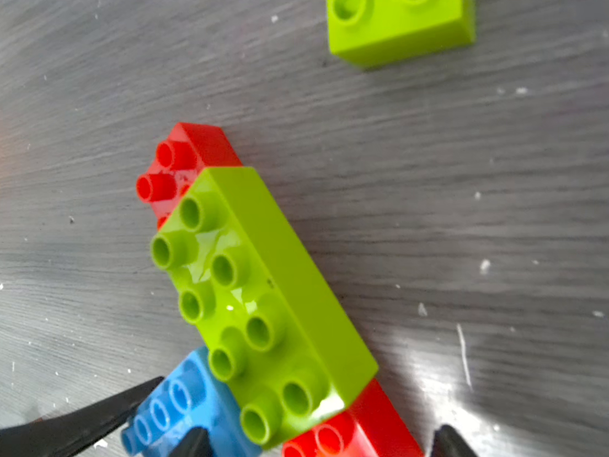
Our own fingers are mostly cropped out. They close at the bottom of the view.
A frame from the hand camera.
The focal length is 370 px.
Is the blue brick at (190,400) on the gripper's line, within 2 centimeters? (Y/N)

N

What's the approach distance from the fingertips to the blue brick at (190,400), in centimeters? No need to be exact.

About 1 centimeter, forward only.

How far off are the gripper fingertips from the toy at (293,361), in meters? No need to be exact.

Close to 0.02 meters.

